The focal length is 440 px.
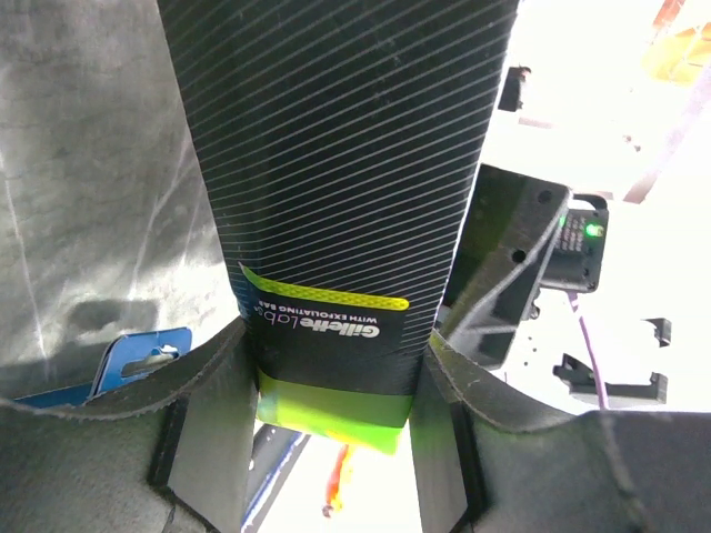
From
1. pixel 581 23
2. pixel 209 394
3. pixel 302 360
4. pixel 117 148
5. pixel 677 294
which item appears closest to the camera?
pixel 209 394

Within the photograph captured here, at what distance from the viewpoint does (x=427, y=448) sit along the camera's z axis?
97 mm

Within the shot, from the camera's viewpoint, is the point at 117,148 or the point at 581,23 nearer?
the point at 117,148

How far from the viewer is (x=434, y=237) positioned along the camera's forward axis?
0.279 feet

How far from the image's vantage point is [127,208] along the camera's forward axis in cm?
16.4

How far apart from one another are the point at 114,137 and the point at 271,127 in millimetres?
105

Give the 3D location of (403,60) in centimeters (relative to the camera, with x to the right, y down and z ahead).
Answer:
(0.7, -3.1, 6.4)

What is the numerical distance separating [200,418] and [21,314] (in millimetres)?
93

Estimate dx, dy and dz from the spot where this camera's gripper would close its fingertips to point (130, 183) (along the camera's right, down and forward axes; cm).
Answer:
(-7.8, -5.0, 1.4)

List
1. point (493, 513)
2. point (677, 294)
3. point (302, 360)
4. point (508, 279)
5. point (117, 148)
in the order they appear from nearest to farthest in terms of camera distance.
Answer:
point (493, 513) < point (302, 360) < point (117, 148) < point (508, 279) < point (677, 294)

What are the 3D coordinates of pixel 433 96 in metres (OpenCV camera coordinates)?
(0.012, -0.027, 0.067)

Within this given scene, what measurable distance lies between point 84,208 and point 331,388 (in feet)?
0.34

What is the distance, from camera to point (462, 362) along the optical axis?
3.83 inches

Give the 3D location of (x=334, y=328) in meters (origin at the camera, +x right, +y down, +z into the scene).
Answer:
(-0.005, 0.014, 0.107)

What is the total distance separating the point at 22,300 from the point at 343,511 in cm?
111.7

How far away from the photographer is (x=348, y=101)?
6.9cm

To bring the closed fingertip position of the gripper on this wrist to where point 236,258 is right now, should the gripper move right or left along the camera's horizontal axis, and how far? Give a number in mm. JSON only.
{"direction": "left", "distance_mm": 21}

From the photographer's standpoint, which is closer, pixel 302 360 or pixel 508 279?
pixel 302 360

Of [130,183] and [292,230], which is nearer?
[292,230]

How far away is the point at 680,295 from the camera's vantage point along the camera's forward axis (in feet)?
3.01

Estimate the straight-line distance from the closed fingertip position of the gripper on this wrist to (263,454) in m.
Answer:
0.32

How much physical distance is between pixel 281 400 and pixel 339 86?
9.6cm

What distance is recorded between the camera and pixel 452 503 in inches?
2.90

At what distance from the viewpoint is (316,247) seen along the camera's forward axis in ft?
0.30

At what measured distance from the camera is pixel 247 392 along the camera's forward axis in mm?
115

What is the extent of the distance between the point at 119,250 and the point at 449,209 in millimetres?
138

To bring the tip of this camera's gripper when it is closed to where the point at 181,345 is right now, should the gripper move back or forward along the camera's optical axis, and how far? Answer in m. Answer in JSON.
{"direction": "forward", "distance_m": 0.039}
